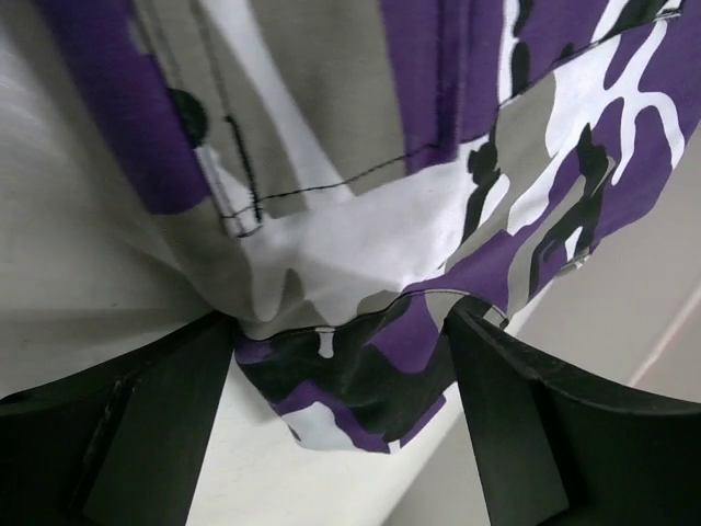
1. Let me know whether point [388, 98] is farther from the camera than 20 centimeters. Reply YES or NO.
NO
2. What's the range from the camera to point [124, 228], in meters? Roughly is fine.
0.11 meters
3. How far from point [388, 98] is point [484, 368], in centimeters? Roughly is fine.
7 centimeters
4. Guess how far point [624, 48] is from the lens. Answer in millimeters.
175 millimeters
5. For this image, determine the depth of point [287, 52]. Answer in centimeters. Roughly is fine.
8 centimeters
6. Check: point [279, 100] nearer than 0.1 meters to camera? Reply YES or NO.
YES
